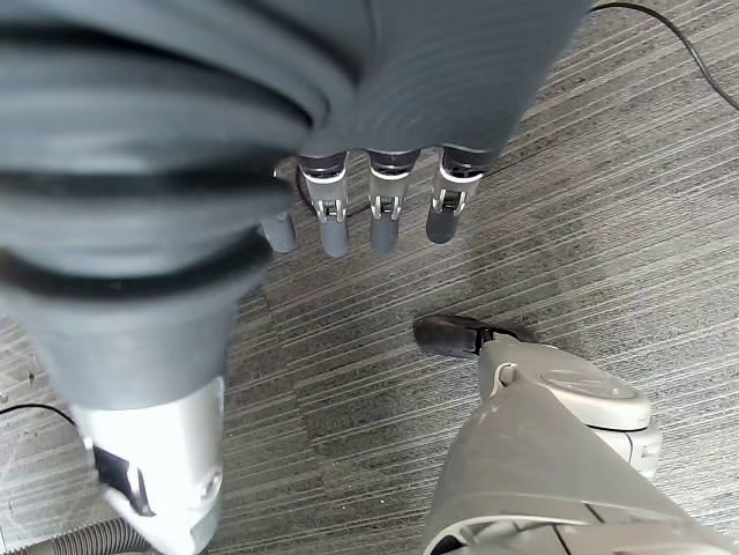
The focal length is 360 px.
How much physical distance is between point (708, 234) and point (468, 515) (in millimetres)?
557

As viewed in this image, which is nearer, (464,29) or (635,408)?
(464,29)

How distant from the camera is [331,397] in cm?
62.4

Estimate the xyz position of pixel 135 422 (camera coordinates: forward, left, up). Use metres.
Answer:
(0.053, 0.031, -0.018)

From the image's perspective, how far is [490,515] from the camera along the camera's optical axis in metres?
0.143

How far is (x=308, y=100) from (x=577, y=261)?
560 mm

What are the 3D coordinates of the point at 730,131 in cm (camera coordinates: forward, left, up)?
(46.0, -48.9, 21.2)

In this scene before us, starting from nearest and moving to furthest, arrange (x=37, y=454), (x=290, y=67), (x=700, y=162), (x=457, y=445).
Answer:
(x=290, y=67)
(x=457, y=445)
(x=700, y=162)
(x=37, y=454)

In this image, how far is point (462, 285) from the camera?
0.562 metres

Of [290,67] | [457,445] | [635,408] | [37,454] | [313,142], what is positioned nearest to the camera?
[290,67]

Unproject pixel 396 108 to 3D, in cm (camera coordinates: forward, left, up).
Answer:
(8.3, -1.0, 4.3)

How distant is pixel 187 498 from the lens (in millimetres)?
62

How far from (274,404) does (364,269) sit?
0.954 ft

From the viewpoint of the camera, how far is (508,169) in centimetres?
53.3

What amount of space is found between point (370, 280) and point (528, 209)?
0.840 feet

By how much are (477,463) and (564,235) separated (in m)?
0.441

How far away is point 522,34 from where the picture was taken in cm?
7.1

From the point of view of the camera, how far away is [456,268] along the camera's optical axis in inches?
22.14

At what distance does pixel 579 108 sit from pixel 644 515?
21.44 inches

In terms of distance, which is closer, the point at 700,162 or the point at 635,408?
the point at 635,408

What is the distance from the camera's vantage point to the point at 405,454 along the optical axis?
59.8 cm

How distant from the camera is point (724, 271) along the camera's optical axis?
47.2 cm
